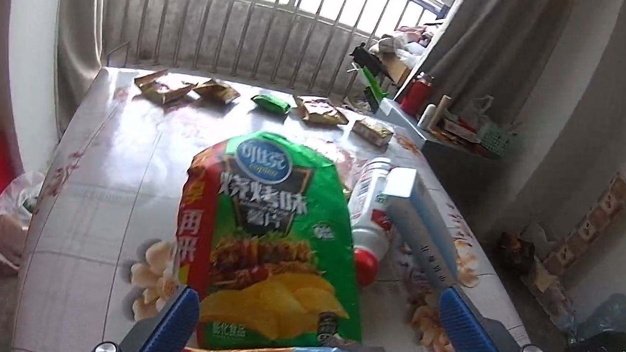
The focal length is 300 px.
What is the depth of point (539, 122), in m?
1.112
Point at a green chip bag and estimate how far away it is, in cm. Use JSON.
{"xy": [265, 241], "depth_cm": 23.2}
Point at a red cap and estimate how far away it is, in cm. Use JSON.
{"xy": [365, 261], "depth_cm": 27.9}
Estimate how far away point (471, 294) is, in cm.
35.3
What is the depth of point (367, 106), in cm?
211.2
